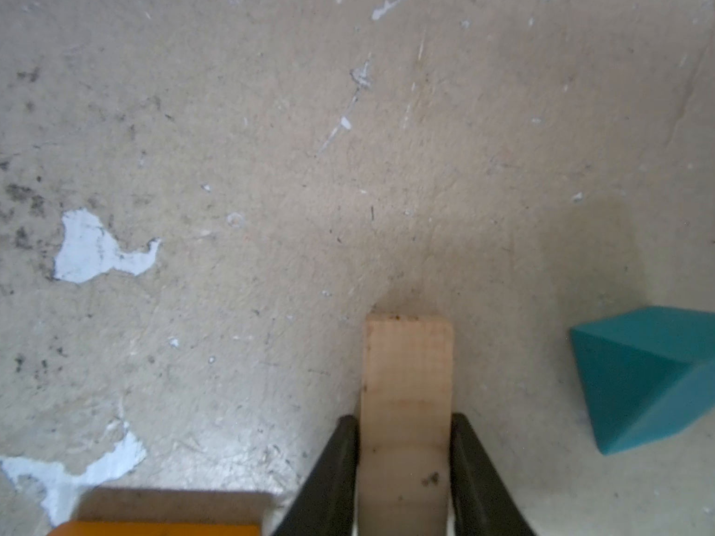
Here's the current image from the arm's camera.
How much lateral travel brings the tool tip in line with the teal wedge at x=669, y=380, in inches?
2.3 inches to the right

